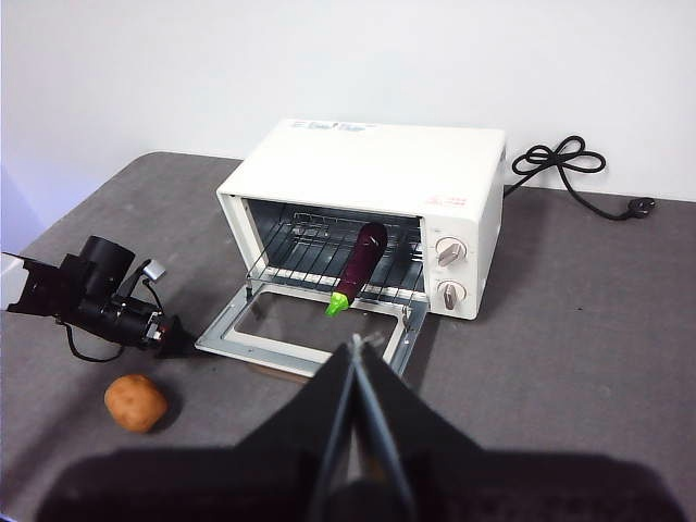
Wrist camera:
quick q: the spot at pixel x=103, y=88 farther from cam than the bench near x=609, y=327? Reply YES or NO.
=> YES.
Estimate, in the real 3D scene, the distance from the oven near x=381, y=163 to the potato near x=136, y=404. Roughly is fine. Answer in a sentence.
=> The potato near x=136, y=404 lies at a distance from the oven near x=381, y=163 of about 441mm.
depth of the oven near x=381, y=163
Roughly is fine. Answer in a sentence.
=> The oven near x=381, y=163 is at a depth of 665mm.
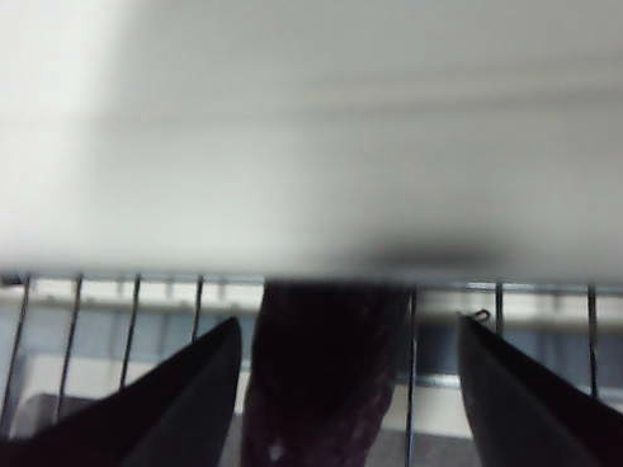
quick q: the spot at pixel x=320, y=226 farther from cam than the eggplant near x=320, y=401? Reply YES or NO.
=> NO.
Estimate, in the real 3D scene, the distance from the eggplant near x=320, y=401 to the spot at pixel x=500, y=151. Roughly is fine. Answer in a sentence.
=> The spot at pixel x=500, y=151 lies at a distance from the eggplant near x=320, y=401 of about 71mm.
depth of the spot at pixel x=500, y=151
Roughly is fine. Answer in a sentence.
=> The spot at pixel x=500, y=151 is at a depth of 84mm.
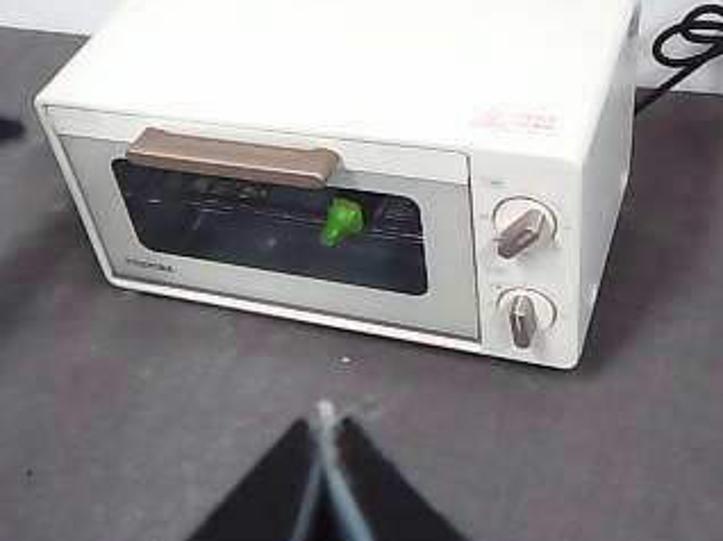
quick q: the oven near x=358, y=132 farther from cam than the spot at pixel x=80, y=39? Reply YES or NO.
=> NO.
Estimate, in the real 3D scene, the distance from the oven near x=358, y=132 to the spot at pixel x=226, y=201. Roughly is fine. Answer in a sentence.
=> The spot at pixel x=226, y=201 lies at a distance from the oven near x=358, y=132 of about 136mm.
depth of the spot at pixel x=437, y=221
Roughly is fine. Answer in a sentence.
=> The spot at pixel x=437, y=221 is at a depth of 627mm.
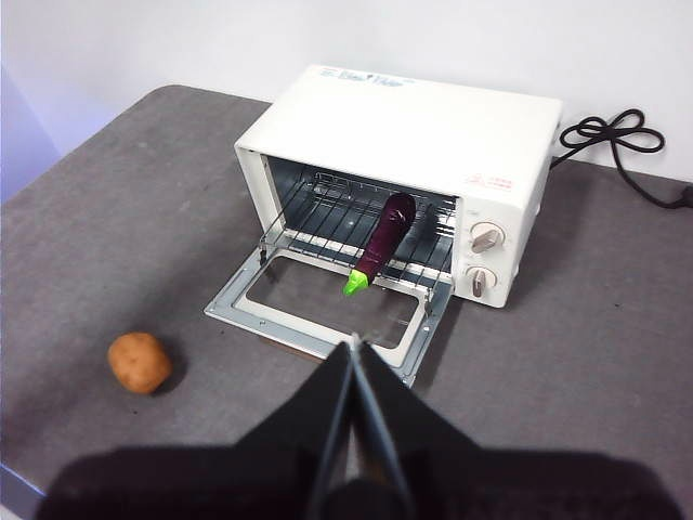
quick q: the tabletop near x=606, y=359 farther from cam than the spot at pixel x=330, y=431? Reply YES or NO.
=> YES.
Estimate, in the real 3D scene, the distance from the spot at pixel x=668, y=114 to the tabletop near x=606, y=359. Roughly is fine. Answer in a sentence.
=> The tabletop near x=606, y=359 lies at a distance from the spot at pixel x=668, y=114 of about 392mm.
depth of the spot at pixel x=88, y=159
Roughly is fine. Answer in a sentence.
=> The spot at pixel x=88, y=159 is at a depth of 967mm.
